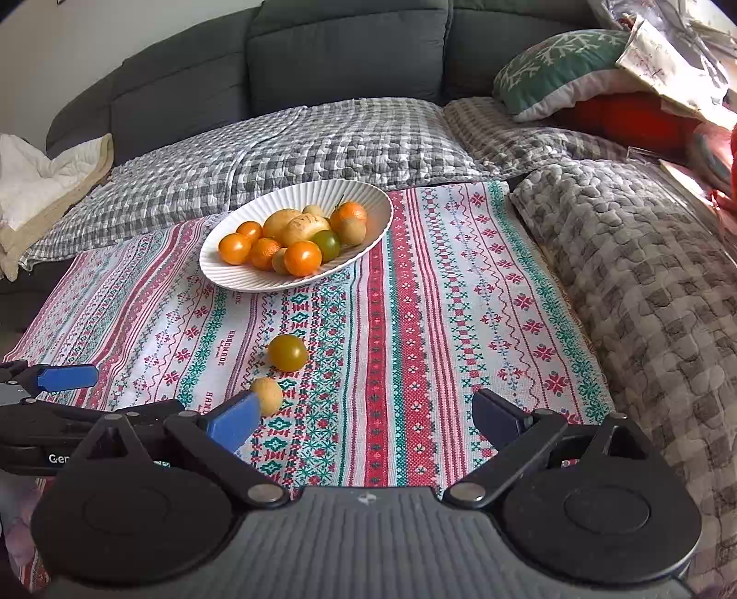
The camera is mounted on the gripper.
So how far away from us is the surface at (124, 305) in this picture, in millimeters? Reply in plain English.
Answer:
Looking through the camera, the surface at (124, 305) is about 363 mm away.
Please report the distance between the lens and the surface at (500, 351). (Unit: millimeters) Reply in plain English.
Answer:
In this image, the depth of the surface at (500, 351) is roughly 241 mm.
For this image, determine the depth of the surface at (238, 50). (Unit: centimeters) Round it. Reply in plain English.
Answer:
The camera sees the surface at (238, 50) at a depth of 78 cm.
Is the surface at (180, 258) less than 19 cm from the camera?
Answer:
No
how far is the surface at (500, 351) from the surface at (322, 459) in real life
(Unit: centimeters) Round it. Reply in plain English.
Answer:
Between the surface at (322, 459) and the surface at (500, 351), the distance is 15 cm.
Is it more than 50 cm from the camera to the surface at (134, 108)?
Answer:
Yes
